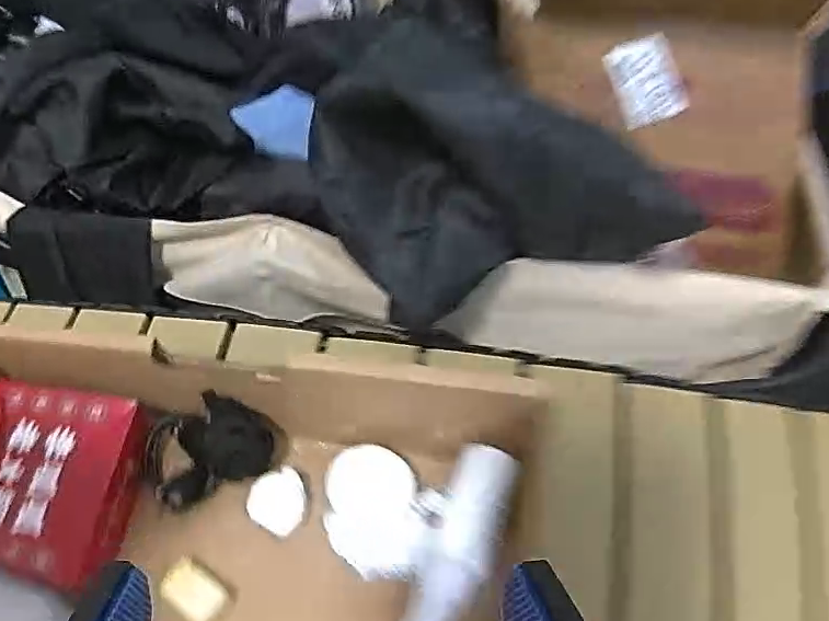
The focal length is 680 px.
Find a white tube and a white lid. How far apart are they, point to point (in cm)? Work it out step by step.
White tube: at (455, 541), depth: about 29.8 cm
White lid: at (369, 486), depth: about 32.4 cm
Gap in the image plane: about 4.4 cm
Depth gap = 32.4 - 29.8 = 2.6 cm
Straight-line distance = sqrt(gap in the image plane^2 + depth gap^2) = sqrt(4.4^2 + 2.6^2) = 5.1 cm
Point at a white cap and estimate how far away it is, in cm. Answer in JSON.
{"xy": [276, 499], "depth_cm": 32.9}
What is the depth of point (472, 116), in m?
0.299
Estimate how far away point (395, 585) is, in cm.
31.3
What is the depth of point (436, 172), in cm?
34.9
